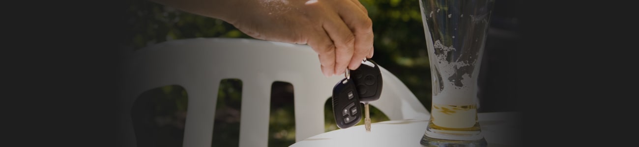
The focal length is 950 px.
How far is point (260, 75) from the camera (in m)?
1.278
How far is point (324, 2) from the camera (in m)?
0.963
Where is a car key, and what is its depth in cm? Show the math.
Location: (367, 85)
Edge pixels: (367, 60), (368, 131)
Apparent span = √((368 − 367)² + (131 − 60)²) = 71 px
Physical span ≈ 7.8 cm
Distance from the camera = focal length × physical span / apparent span = 950 × 7.8 / 71 = 104.4 cm
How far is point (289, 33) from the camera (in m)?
0.969
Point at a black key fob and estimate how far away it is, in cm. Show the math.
Location: (346, 104)
Edge pixels: (344, 78), (348, 127)
Apparent span = √((348 − 344)² + (127 − 78)²) = 49 px
Physical span ≈ 5.2 cm
Distance from the camera = focal length × physical span / apparent span = 950 × 5.2 / 49 = 100.8 cm
